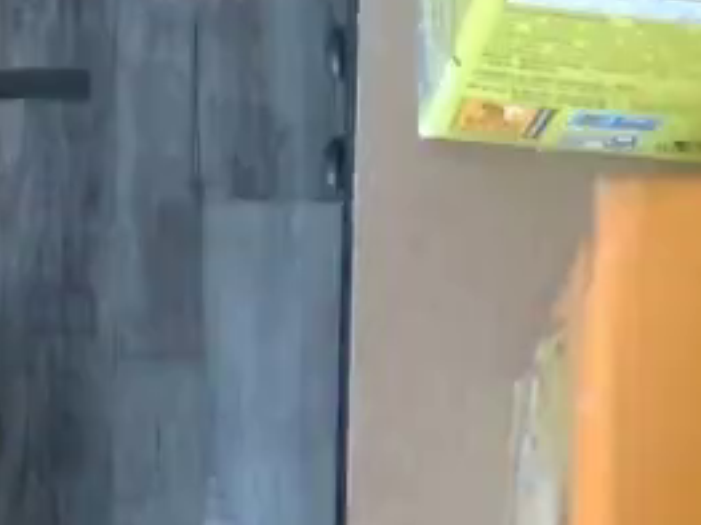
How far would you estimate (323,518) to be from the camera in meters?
0.97

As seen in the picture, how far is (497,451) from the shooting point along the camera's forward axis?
252 millimetres

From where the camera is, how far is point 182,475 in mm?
977

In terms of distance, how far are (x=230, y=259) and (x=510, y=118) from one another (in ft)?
2.51

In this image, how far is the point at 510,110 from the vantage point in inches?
9.39

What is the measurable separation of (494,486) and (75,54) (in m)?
0.81

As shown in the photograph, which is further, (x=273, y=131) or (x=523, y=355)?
(x=273, y=131)

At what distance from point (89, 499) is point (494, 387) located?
2.470 ft

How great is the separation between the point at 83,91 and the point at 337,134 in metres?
0.16

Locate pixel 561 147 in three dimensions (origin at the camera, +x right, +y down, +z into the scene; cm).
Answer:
(3.4, -1.8, 25.9)

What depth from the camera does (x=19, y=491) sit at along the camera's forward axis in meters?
0.98

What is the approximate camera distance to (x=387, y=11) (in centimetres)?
26.8

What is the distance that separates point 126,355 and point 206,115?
0.16 m

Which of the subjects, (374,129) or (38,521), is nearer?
(374,129)

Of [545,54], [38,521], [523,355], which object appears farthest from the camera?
[38,521]

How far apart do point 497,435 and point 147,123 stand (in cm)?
78.7

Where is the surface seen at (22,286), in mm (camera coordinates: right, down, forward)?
(-199, 16, 999)

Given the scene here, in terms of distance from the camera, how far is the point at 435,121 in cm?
25.1

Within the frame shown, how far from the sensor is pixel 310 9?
1032 mm

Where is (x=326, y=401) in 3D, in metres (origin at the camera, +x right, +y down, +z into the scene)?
(-0.015, 0.085, 0.987)

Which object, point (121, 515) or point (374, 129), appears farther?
point (121, 515)

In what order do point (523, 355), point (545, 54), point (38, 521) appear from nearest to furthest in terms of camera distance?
1. point (545, 54)
2. point (523, 355)
3. point (38, 521)

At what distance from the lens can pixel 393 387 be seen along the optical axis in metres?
0.26
